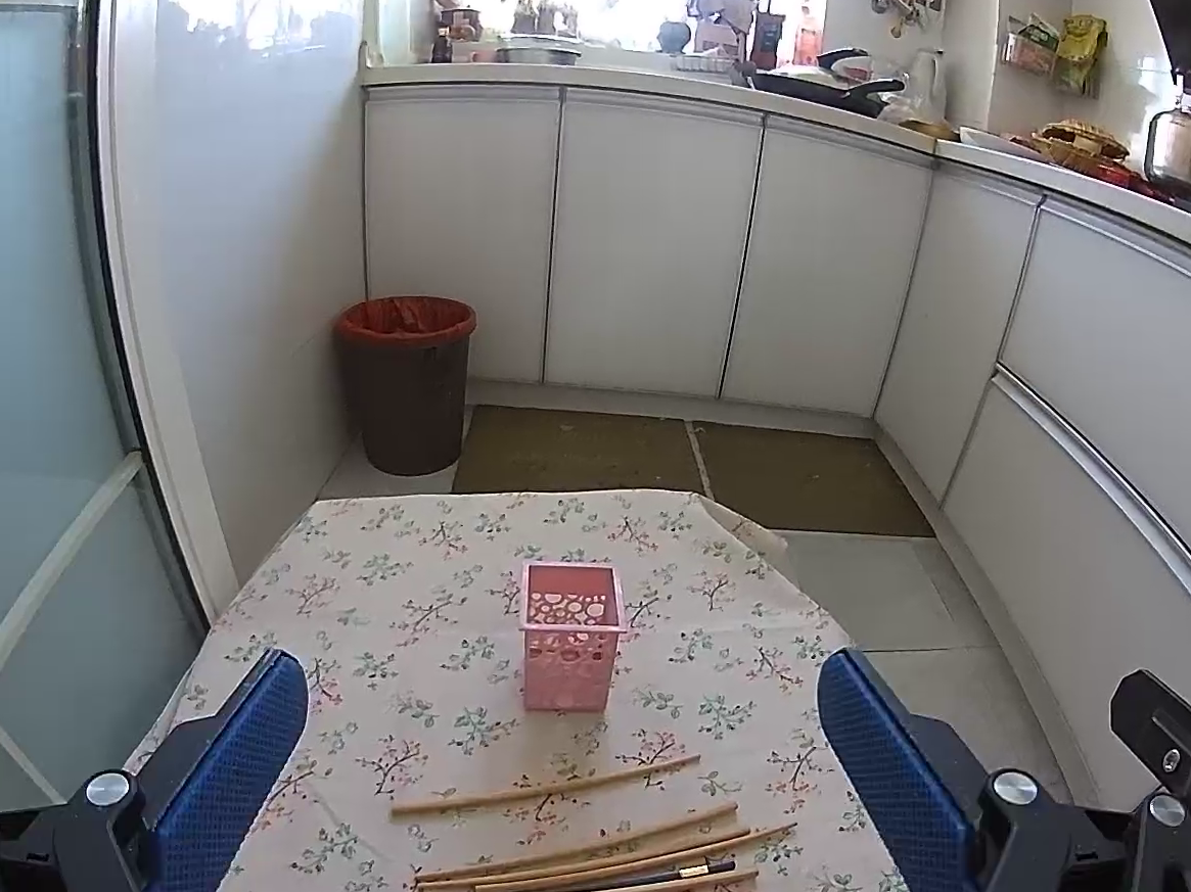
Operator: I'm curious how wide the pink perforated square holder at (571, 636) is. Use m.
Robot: About 0.071 m
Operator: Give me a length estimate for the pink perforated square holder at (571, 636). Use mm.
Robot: About 122 mm
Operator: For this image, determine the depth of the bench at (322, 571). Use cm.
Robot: About 60.6 cm
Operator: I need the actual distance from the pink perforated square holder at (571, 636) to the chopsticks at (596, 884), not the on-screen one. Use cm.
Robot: About 18.2 cm
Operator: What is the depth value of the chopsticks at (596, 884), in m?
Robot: About 0.365 m
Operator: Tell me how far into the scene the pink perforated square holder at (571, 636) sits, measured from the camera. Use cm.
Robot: About 44.6 cm
